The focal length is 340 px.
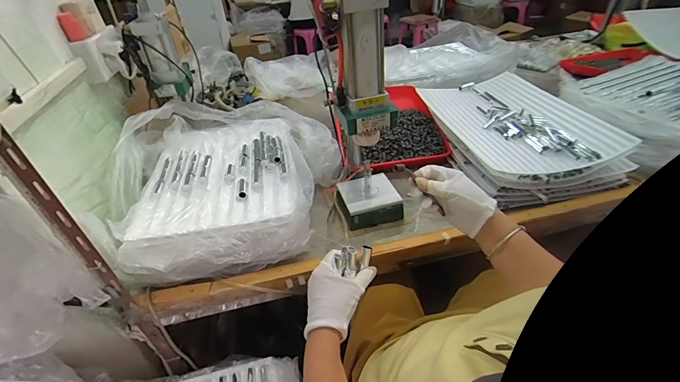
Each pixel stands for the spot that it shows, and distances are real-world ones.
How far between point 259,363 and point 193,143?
53.5cm

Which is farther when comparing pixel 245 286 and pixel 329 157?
pixel 329 157

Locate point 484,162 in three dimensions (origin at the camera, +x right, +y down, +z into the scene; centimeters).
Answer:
(32.1, -6.4, 75.3)

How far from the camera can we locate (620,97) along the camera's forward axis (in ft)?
2.935

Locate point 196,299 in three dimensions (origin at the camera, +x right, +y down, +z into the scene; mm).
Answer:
(-259, 197, 613)

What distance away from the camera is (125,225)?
1.996ft

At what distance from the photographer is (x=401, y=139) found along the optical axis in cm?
97.7

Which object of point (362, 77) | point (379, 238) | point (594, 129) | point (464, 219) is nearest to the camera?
point (464, 219)

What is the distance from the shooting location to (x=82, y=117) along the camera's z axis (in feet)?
2.310

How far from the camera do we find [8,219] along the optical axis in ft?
1.507

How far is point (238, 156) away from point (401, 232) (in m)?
0.431

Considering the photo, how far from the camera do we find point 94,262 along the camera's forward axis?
1.753 ft

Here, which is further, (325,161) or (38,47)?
(325,161)

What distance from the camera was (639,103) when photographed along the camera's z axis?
0.856 meters

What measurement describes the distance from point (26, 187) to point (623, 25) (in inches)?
83.90

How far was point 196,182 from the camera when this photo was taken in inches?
28.93

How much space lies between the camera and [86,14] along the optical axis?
29.68 inches

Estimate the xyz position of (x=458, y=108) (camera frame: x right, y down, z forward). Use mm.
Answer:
(337, -236, 967)

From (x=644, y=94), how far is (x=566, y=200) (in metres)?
0.439

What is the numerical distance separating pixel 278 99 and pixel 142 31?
54.5 centimetres

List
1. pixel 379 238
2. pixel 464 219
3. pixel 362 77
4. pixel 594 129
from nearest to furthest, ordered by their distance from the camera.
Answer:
1. pixel 464 219
2. pixel 362 77
3. pixel 379 238
4. pixel 594 129

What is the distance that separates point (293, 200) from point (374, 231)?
0.201 metres

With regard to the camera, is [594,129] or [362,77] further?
[594,129]
